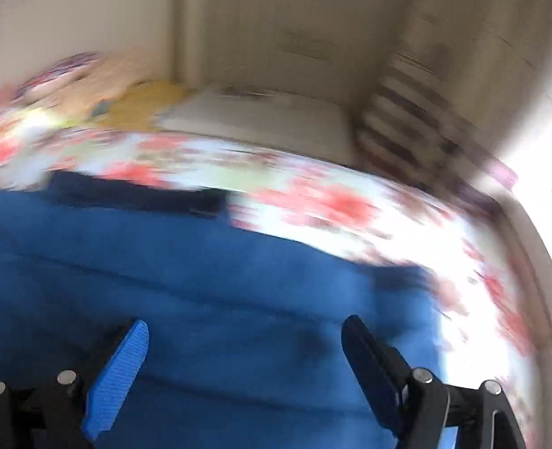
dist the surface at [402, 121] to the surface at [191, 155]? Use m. Approximately 0.580 m
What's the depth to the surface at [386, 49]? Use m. Approximately 0.772 m
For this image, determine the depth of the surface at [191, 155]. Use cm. Approximately 31.3 cm
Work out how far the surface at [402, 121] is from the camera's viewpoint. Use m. Approximately 0.644 m
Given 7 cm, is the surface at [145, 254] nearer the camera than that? No
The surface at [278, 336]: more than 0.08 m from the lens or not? Yes
